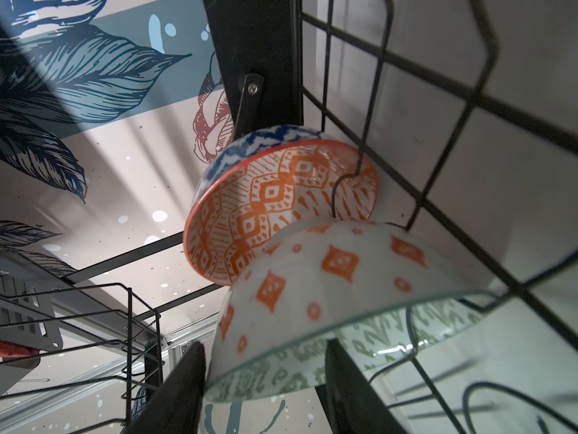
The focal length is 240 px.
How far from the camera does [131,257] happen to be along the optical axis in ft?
1.315

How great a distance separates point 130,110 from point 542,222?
32.6 centimetres

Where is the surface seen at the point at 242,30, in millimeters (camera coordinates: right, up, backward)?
(-25, 95, -129)

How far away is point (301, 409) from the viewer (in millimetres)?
569

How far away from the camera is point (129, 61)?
0.224m

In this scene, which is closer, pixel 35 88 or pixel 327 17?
pixel 327 17

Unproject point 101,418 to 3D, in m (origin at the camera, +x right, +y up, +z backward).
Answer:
(-0.464, -0.464, -0.560)

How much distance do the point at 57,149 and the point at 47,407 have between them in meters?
0.696

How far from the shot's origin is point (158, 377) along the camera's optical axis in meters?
0.267

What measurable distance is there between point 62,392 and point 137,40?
0.799 metres

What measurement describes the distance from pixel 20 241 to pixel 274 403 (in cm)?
57.4

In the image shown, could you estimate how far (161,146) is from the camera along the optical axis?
295mm

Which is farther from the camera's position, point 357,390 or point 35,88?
point 35,88

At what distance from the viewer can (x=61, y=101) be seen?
0.221m

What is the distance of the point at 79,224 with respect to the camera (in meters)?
0.319

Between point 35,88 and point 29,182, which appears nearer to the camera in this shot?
point 35,88

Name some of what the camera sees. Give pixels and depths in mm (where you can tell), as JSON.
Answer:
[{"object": "dish rack", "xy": [258, 46], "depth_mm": 135}, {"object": "grey-green patterned bowl", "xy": [314, 286]}, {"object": "orange-white patterned bowl", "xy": [258, 210]}]

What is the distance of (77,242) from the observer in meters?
0.337
